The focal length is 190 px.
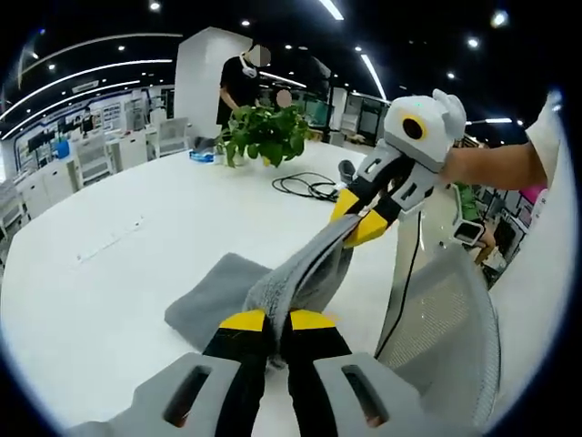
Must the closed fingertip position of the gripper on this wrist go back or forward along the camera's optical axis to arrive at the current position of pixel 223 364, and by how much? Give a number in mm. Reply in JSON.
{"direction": "back", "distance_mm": 72}

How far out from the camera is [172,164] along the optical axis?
0.82 meters

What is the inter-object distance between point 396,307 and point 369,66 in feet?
17.26

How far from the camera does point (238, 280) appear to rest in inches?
12.26

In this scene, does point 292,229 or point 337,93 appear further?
point 337,93

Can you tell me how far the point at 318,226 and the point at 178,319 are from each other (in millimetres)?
397

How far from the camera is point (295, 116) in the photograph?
2.134 feet

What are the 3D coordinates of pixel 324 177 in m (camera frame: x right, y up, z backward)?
(0.175, 0.201, -0.830)

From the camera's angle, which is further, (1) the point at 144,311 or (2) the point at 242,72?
(2) the point at 242,72

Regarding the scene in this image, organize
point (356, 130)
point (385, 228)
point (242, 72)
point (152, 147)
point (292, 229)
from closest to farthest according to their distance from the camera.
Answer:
point (385, 228) < point (292, 229) < point (242, 72) < point (152, 147) < point (356, 130)

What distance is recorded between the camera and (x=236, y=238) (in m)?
0.42

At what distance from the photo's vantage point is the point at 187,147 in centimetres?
240.2

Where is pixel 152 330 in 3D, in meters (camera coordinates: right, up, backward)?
(-0.204, -0.165, -0.211)

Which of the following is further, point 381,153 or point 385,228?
point 381,153

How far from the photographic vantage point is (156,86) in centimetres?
369.6

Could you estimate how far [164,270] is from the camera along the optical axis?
12.30 inches

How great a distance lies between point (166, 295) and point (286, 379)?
23.5 centimetres

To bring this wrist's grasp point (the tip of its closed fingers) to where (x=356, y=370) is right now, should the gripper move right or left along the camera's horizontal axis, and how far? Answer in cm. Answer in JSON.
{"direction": "right", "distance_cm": 2.7}

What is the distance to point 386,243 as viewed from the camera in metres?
0.48

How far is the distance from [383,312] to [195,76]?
12.608 feet

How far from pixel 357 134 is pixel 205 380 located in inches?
263.79

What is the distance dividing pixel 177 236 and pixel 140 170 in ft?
2.07

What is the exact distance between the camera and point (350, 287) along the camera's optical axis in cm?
34.4

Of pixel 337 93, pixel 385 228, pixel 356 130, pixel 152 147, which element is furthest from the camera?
pixel 356 130

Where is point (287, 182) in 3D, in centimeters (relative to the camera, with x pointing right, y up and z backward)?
(1.2, 15.4, -73.7)

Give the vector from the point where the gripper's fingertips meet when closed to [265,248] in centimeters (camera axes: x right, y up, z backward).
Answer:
(-3.9, -0.6, -28.6)

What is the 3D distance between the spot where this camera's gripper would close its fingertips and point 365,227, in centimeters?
10.4
